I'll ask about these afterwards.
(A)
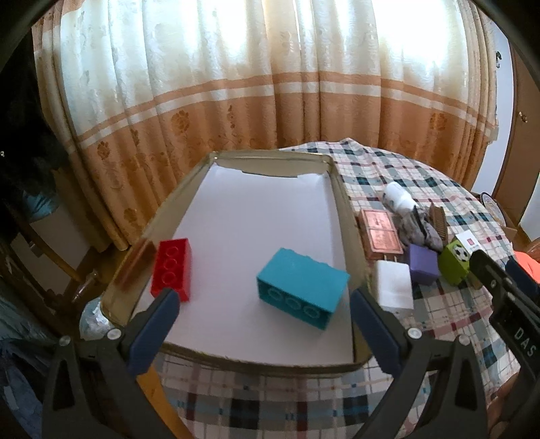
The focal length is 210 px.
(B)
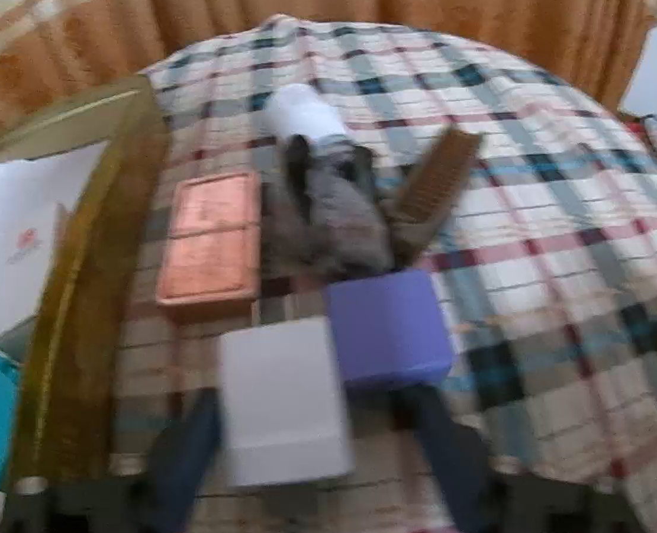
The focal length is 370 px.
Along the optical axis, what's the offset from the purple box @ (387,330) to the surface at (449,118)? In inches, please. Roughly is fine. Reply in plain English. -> The gap is 4 inches.
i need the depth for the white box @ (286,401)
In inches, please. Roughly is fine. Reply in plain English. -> Around 4 inches.
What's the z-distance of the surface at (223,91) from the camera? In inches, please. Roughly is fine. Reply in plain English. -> It's about 10 inches away.
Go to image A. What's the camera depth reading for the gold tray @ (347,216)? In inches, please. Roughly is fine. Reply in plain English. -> Maybe 8 inches.
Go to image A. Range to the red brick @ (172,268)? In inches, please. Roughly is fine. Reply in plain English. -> Depth: 7 inches.
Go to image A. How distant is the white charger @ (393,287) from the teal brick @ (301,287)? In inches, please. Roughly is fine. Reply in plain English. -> Around 4 inches, point to point.
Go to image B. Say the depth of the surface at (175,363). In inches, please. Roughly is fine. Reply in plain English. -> 5 inches from the camera.
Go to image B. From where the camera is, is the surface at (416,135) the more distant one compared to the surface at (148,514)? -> yes
